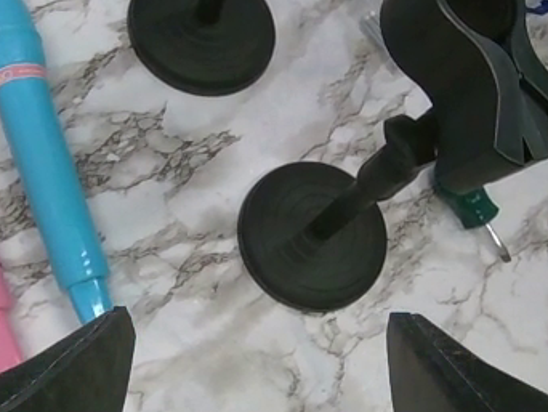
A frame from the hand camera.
Q: The point at (127, 40) — depth? Give it in meters.
A: 0.465 m
Q: Distance between the point at (497, 50) and the point at (141, 202) please
Give it in meters.
A: 0.263 m
Q: Give the depth of the point at (497, 50) relative to the camera. Give it in meters.
A: 0.237 m
Q: State how much farther from the camera the point at (141, 202) is than the point at (420, 396). Give it in meters.
A: 0.312 m
Q: How far off is the point at (50, 294) from whoever took this picture? Give it in meters.
A: 0.390 m
